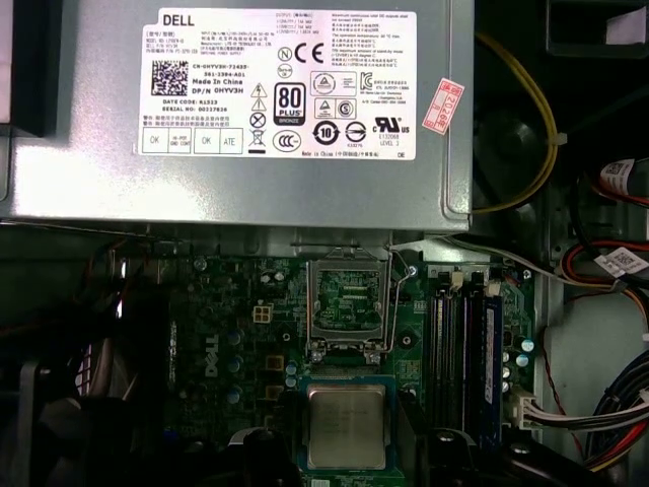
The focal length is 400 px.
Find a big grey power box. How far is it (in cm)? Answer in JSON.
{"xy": [243, 113], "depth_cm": 11.2}
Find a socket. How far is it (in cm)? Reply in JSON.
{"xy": [351, 309], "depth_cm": 25.2}
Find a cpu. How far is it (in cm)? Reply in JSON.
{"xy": [347, 425], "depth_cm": 15.0}
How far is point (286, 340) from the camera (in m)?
0.251
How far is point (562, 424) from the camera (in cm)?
21.1
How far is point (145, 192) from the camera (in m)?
0.112
